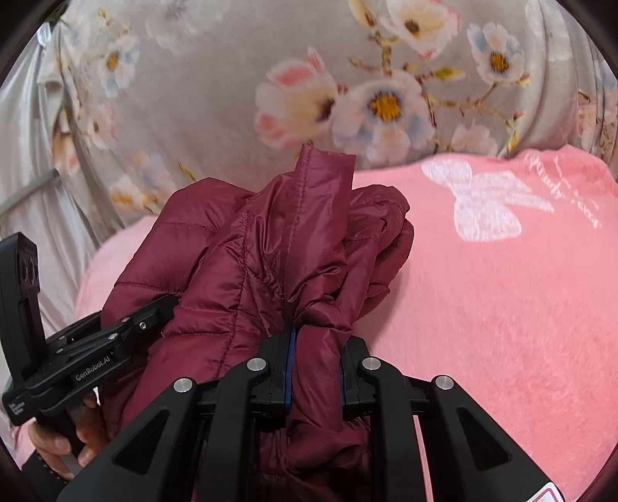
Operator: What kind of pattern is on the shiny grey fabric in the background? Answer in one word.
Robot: Floral
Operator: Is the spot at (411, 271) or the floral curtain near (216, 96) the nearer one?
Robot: The spot at (411, 271)
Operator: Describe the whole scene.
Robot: A black gripper is holding up a bunched, dark red quilted garment in front of a bed-like surface covered in pink fabric. At the left, a hand is near another black gripper that also reaches the garment. Shiny grey fabric printed with large flowers fills the background.
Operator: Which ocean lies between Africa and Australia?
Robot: The Indian Ocean
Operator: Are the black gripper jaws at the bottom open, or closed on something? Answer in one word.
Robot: Closed
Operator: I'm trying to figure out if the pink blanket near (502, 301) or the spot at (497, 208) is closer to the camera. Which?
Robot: The pink blanket near (502, 301)
